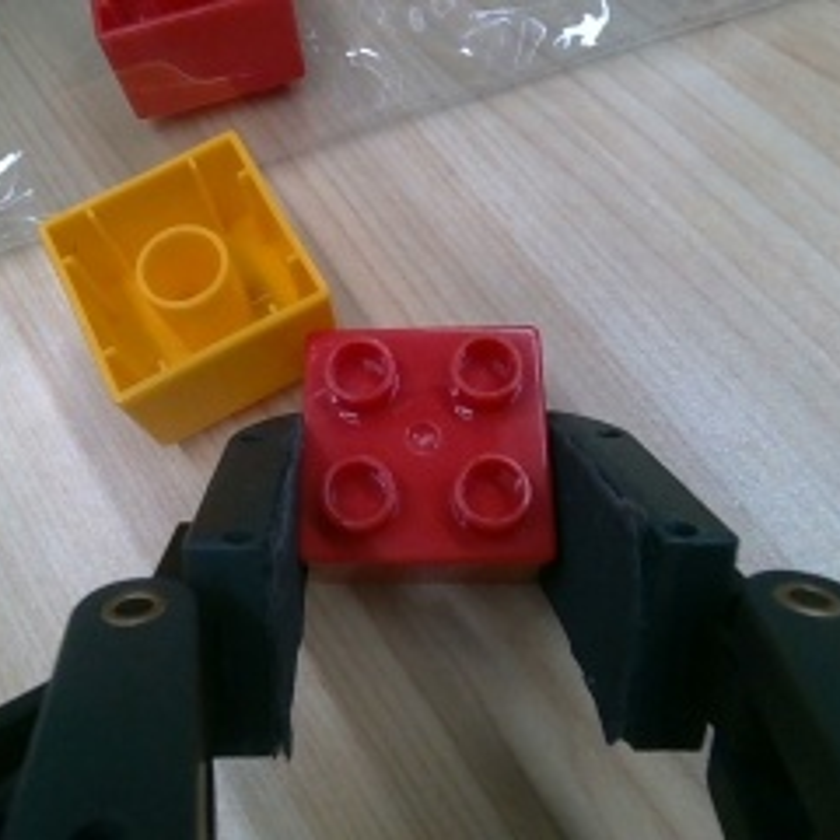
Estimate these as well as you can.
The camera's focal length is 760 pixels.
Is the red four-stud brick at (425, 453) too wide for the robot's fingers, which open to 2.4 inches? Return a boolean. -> false
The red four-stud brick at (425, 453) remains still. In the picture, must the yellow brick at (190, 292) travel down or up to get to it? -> down
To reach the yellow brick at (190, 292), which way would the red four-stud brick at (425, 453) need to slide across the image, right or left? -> left
